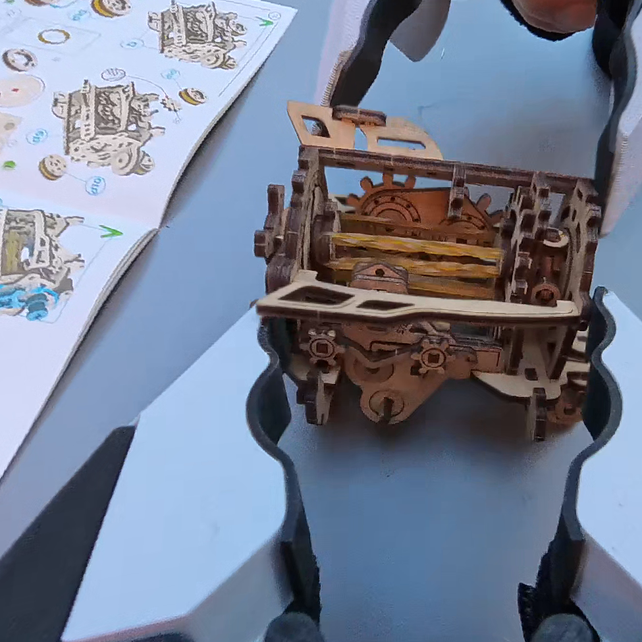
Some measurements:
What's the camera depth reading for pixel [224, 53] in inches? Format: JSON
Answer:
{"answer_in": 10.9}
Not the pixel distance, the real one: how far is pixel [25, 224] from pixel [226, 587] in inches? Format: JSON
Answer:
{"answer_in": 7.8}
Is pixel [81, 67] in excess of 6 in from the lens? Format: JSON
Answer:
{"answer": true}
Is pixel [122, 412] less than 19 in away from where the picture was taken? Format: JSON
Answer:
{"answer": true}
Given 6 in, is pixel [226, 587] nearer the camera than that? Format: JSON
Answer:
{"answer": true}
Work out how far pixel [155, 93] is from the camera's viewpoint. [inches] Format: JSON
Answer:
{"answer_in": 10.3}
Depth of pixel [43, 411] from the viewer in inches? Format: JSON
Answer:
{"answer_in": 7.7}
